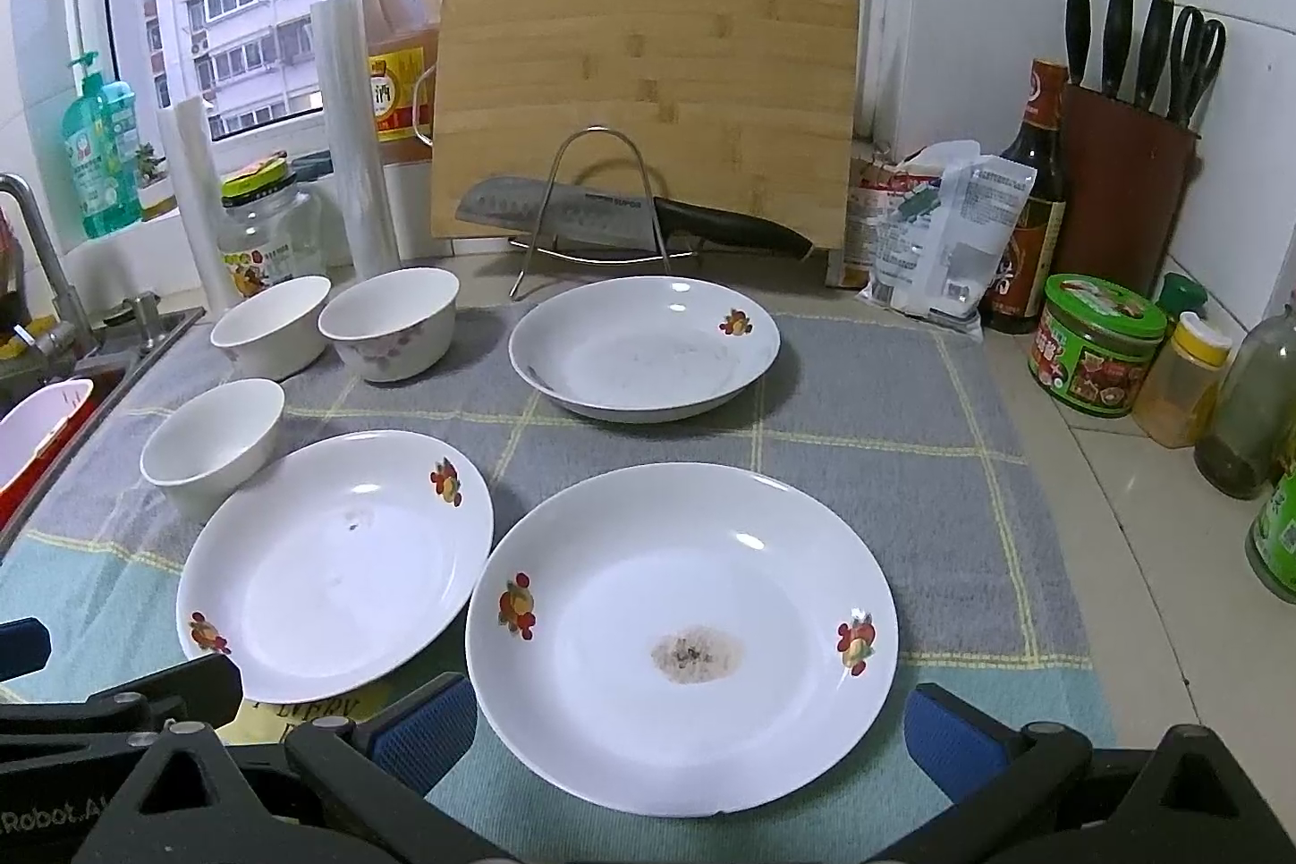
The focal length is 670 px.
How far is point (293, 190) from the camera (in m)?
0.496
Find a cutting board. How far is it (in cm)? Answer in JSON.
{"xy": [723, 63], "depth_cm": 43.2}
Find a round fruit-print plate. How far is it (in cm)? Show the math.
Position in the image: (638, 350)
Edge pixels: (509, 349), (778, 349)
Size in pixels = 778 - 509 = 269 px
Actual size ≈ 17.7 cm
Depth = focal length * actual size / size in pixels = 670 * 17.7 / 269 = 44.1 cm
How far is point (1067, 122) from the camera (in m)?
0.396
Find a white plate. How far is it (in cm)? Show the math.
Position in the image: (658, 624)
Edge pixels: (466, 639), (897, 639)
Size in pixels = 897 - 466 = 431 px
Actual size ≈ 17.5 cm
Depth = focal length * actual size / size in pixels = 670 * 17.5 / 431 = 27.2 cm
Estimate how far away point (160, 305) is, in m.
0.601
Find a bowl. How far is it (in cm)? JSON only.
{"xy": [385, 305], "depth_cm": 45.7}
